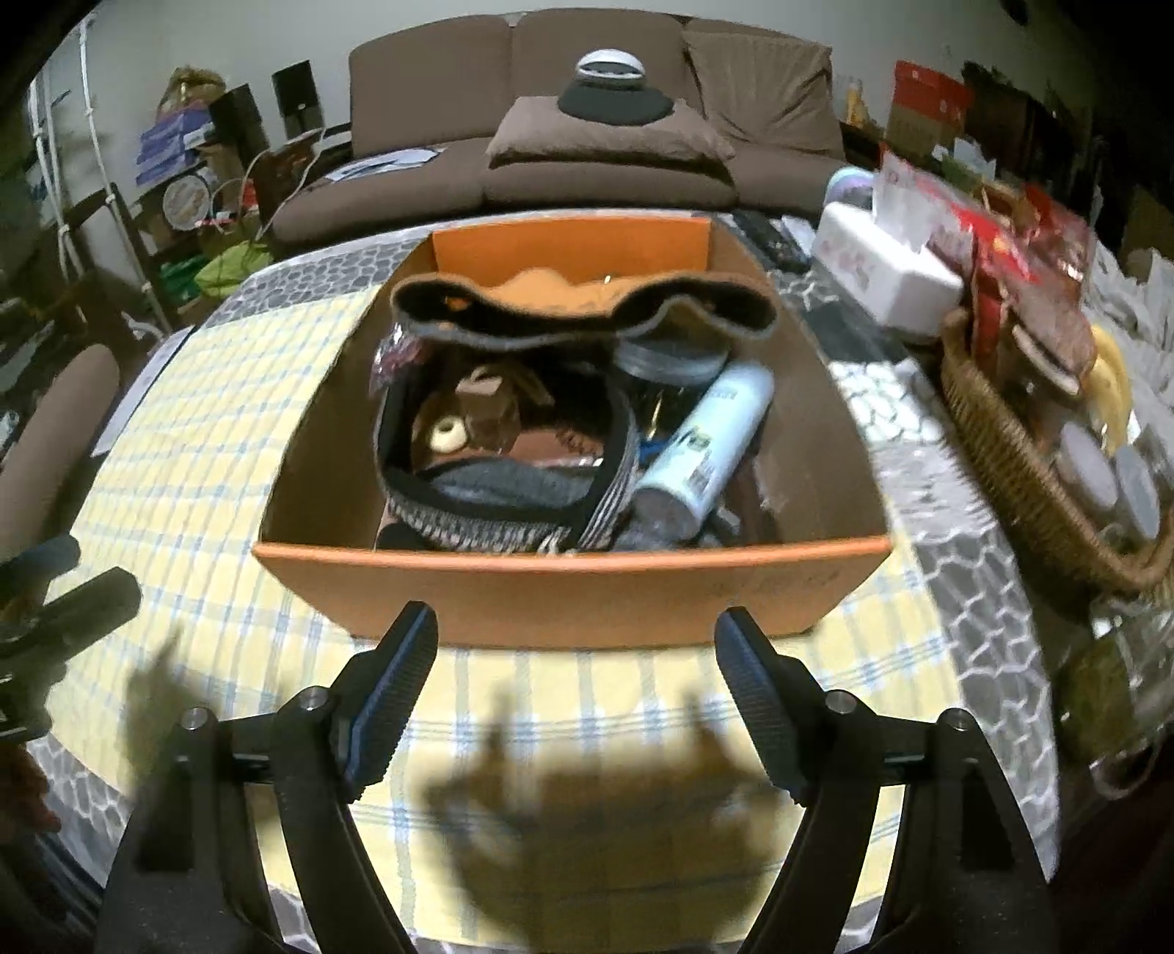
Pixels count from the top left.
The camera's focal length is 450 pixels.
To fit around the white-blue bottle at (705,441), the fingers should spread 3.2 centimeters.
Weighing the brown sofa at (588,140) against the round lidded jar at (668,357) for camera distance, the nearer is the round lidded jar.
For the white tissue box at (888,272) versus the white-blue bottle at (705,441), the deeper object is the white tissue box.
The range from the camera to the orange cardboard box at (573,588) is 14.1 centimeters.
